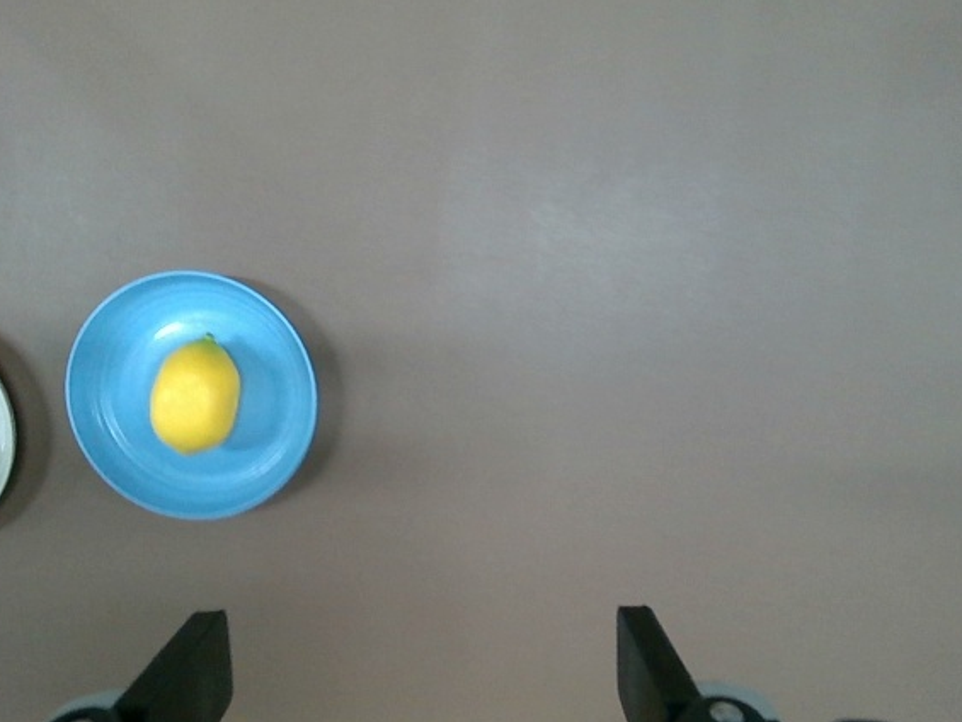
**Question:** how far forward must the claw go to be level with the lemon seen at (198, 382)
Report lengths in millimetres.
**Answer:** It's 334 mm.

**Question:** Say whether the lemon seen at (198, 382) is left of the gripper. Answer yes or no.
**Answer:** yes

